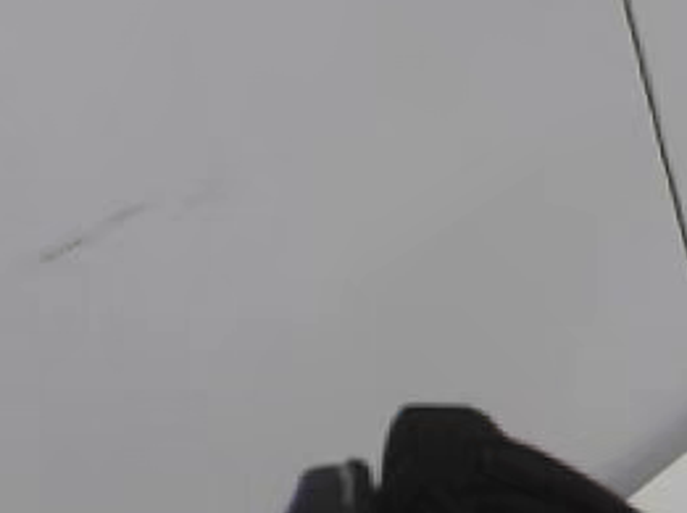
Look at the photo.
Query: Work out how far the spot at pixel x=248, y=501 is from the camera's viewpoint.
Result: about 51.4 cm
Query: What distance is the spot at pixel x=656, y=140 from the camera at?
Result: about 58.4 cm
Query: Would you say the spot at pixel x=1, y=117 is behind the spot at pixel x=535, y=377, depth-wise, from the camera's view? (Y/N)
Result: N
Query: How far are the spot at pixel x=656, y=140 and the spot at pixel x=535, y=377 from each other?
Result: about 12.1 cm
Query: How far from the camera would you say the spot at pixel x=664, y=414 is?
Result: about 62.9 cm
